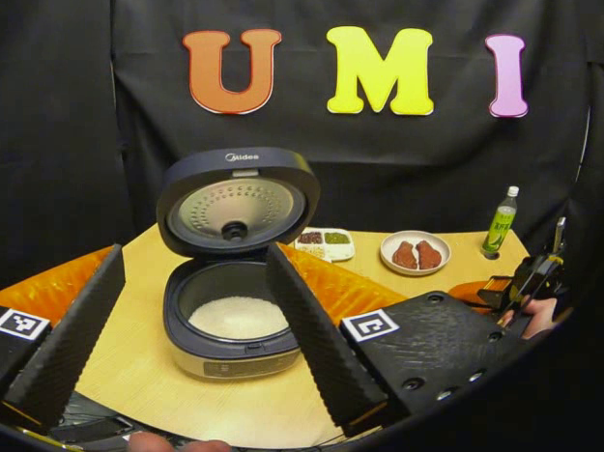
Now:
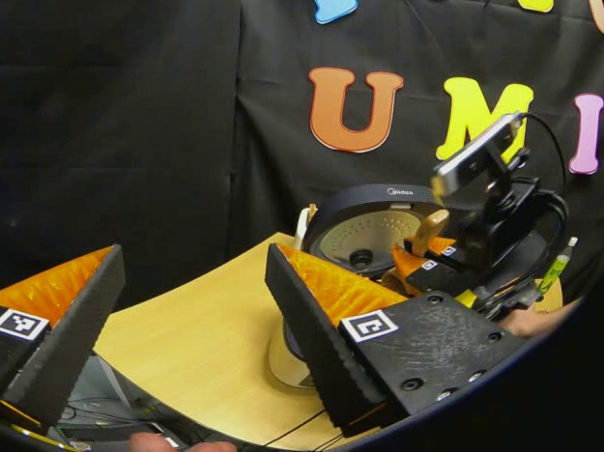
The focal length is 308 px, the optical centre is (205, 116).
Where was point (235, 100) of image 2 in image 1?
[113, 77]
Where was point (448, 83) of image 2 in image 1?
[331, 33]
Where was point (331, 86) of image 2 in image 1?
[207, 49]
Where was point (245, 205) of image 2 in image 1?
[143, 183]
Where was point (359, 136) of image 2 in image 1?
[242, 97]
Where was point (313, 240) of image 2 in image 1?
[167, 216]
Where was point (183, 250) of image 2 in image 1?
[94, 237]
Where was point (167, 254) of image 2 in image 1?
[79, 243]
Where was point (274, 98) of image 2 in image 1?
[151, 68]
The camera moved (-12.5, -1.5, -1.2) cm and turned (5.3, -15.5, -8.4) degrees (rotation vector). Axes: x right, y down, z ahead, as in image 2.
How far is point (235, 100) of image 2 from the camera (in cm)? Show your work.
In image 1: (113, 77)
Lens distortion: too large to triangulate
Depth ≈ 114.3 cm
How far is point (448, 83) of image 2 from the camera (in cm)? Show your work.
In image 1: (331, 33)
Lens distortion: too large to triangulate
Depth ≈ 71.9 cm
